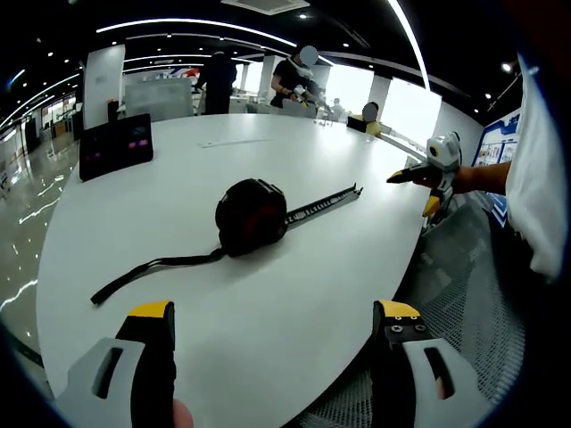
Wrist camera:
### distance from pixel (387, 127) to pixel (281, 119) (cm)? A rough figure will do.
425 cm.

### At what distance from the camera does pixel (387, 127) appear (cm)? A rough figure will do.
395 cm.

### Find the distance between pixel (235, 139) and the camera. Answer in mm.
626 mm.

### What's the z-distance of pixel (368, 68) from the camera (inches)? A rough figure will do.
145 in.

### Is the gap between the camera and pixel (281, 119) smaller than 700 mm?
Nope.

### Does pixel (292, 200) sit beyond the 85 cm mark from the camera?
Nope.

